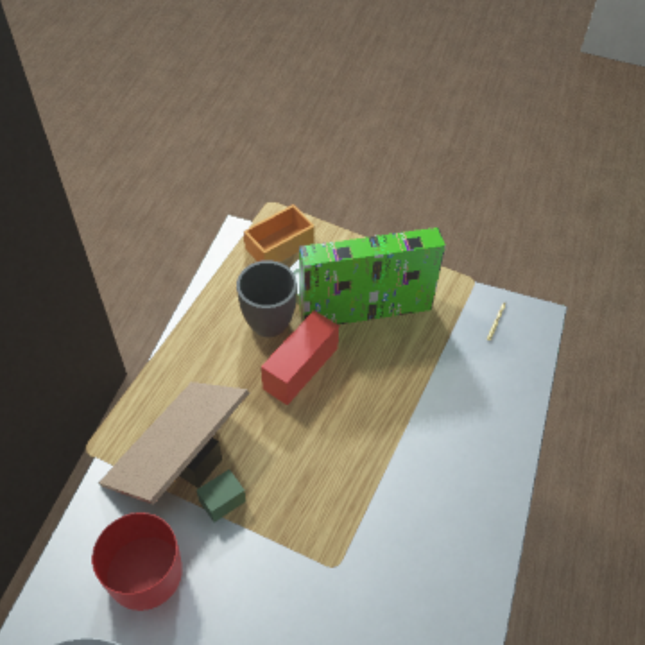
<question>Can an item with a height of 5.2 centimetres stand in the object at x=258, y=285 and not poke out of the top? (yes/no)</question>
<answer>yes</answer>
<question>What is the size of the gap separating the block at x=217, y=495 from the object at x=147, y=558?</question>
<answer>5.2 centimetres</answer>
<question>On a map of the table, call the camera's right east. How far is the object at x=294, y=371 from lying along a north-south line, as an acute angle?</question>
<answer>35 deg</answer>
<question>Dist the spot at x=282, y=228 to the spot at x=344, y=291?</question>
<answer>21.7 centimetres</answer>
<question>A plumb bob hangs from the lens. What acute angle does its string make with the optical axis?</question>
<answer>35 deg</answer>
